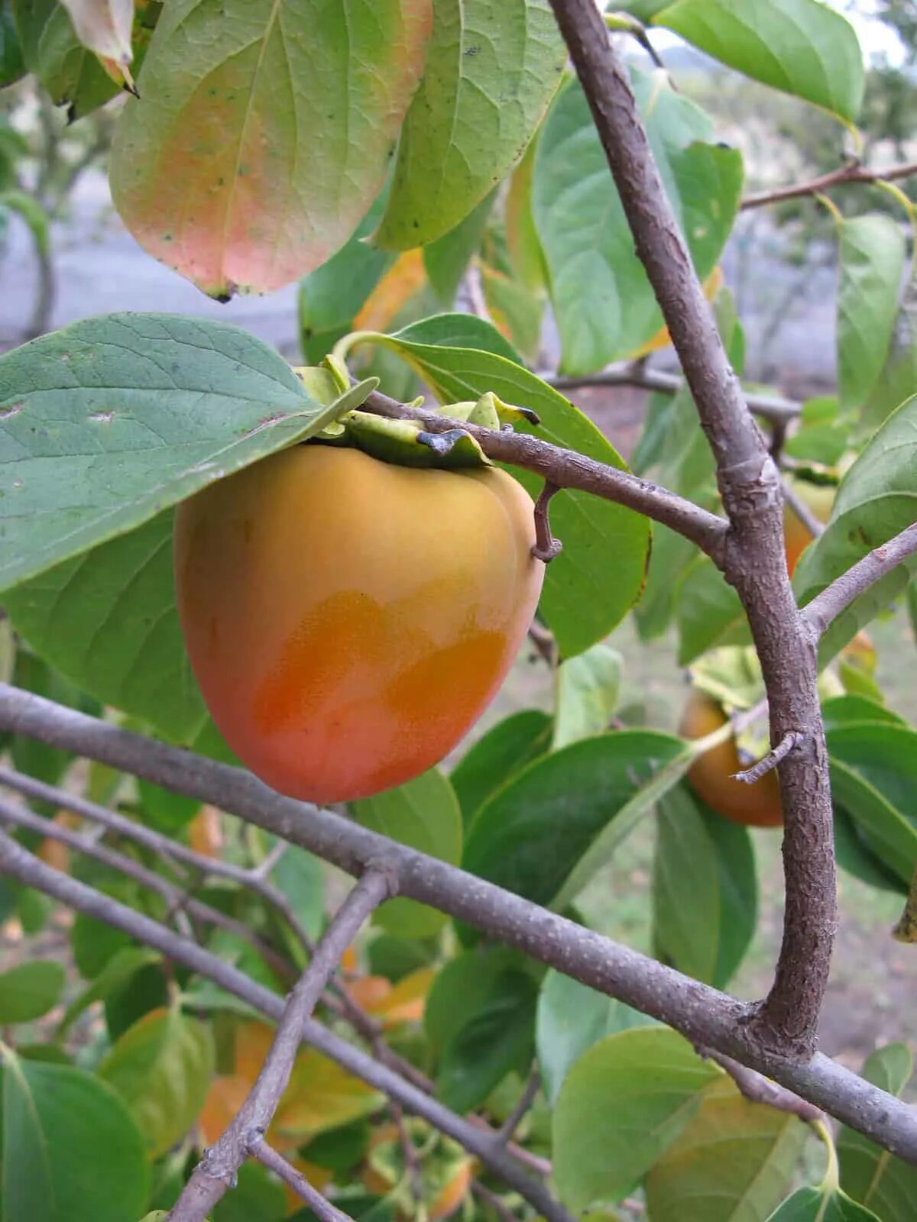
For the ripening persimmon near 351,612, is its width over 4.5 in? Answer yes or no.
no
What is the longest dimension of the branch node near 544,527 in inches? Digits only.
0.6
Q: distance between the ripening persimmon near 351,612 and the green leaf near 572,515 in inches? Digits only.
3.1
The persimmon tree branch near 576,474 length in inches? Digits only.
2.6
